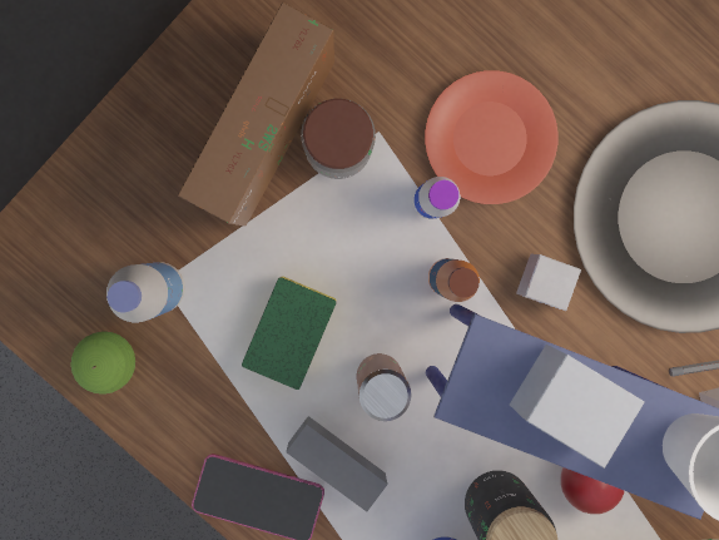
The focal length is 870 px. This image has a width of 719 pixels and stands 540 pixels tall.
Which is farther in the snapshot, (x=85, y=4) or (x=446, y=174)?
(x=446, y=174)

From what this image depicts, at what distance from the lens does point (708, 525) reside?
102.7 cm

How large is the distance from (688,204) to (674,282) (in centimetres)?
9.2

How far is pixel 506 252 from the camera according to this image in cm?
101.1

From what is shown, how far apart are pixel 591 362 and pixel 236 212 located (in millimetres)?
365

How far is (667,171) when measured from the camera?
100.9 centimetres

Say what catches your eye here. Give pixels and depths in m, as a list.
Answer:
- sponge [288,332]: 0.970 m
- block [337,464]: 0.965 m
- bottle [144,291]: 0.856 m

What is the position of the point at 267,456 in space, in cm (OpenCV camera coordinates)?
(-10.7, 21.7, 101.2)

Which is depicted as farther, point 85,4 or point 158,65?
point 158,65

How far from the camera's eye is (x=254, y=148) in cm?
84.3

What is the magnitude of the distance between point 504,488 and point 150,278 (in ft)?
1.431

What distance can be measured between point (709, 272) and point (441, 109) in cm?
36.8

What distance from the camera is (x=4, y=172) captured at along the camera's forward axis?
2.999 ft

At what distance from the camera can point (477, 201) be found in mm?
993

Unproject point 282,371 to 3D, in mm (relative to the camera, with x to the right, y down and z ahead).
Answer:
(-86, 113, 971)

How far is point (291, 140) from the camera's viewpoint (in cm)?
99.0

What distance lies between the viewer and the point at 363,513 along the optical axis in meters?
1.016
